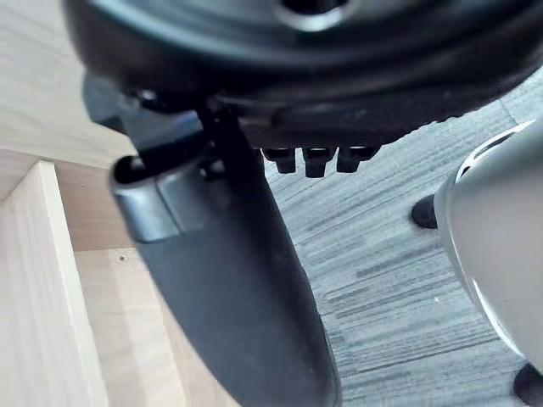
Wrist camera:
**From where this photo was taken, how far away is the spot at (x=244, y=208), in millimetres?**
It's about 53 millimetres away.

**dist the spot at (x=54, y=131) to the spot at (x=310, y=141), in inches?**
14.3 inches

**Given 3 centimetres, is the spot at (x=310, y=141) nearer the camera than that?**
No.

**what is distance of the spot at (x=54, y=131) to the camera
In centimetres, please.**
Roughly 29.9 centimetres from the viewpoint.

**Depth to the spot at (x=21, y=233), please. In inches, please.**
I'd say 13.3 inches.

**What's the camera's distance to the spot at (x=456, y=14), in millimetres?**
Somewhere near 39 millimetres.

